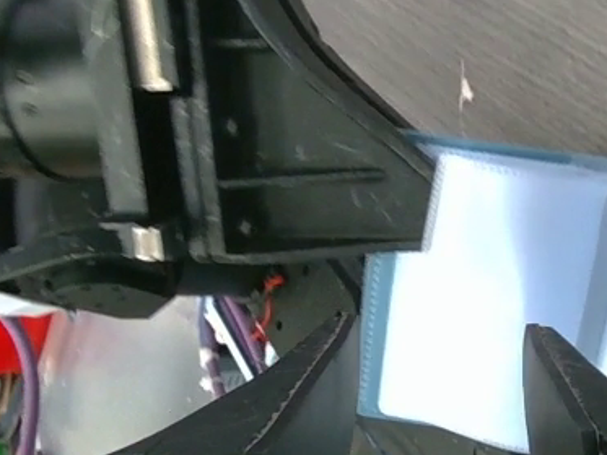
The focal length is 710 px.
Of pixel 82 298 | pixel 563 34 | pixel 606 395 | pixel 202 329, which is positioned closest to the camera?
pixel 606 395

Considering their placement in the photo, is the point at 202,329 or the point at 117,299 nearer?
the point at 117,299

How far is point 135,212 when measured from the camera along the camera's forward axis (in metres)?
0.20

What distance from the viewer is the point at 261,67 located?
206 millimetres

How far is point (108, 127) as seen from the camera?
20.0 cm

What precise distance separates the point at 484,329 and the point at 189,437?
136mm

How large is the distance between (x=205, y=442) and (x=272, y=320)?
337 mm

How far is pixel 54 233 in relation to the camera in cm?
33.3

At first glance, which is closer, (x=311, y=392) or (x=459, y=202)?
(x=311, y=392)

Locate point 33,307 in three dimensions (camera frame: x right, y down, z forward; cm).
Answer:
(-12.4, 3.9, 36.2)

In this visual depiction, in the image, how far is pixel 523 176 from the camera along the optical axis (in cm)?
19.6

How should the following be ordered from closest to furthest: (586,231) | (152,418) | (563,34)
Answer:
(586,231) < (563,34) < (152,418)

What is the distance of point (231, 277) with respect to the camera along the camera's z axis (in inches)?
15.69

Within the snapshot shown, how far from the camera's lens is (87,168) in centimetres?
22.5

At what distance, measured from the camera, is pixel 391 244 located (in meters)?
0.21

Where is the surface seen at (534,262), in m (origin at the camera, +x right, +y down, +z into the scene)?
(0.067, 0.010, 0.198)

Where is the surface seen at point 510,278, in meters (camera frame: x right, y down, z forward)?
(0.061, 0.015, 0.201)

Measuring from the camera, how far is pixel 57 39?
0.21 m

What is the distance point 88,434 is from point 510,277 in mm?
560

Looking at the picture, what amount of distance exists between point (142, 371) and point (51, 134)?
1.302ft

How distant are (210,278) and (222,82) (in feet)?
0.65

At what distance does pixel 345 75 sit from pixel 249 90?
3.4 cm

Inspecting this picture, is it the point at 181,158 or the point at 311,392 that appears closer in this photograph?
the point at 311,392
